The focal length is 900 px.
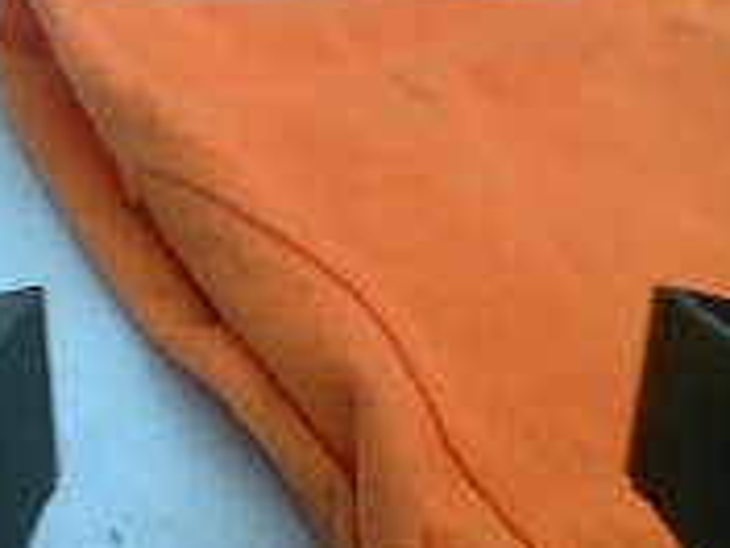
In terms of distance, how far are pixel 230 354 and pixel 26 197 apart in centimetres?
5.9

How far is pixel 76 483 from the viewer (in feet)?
0.438

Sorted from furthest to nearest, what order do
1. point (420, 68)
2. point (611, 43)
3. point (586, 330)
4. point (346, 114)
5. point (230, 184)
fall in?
1. point (611, 43)
2. point (420, 68)
3. point (346, 114)
4. point (586, 330)
5. point (230, 184)

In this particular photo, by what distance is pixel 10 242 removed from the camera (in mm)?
166

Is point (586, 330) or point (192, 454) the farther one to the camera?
point (586, 330)

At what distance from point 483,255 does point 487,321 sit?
20 millimetres

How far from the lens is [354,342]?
134 millimetres

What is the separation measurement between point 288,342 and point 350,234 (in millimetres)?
50

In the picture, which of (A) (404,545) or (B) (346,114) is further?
(B) (346,114)

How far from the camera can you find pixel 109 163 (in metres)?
0.180

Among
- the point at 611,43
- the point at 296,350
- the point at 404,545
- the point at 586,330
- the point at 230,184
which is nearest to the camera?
the point at 404,545

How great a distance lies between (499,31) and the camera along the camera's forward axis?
264 mm

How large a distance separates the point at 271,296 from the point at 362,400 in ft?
0.096

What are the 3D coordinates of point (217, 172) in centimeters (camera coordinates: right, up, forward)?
(-2.7, 1.9, 16.6)

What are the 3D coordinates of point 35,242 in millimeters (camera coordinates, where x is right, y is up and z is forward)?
(-63, 6, 167)

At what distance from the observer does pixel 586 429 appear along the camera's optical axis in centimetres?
16.7

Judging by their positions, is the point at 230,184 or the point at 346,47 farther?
the point at 346,47

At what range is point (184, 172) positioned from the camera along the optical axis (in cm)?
16.5

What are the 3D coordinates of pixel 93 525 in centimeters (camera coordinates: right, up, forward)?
(-4.1, -3.8, 12.9)

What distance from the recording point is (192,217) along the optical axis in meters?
0.161

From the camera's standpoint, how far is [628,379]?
18.1cm

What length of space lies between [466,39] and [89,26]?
4.33 inches

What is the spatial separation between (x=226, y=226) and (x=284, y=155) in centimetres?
4.4
